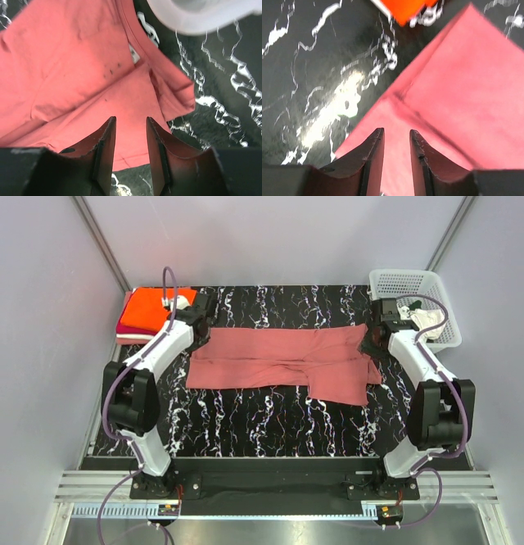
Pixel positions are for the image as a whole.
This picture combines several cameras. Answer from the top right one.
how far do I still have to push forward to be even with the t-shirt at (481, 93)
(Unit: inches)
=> 3.8in.
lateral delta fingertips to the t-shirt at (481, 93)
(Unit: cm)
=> 10.4cm to the right.
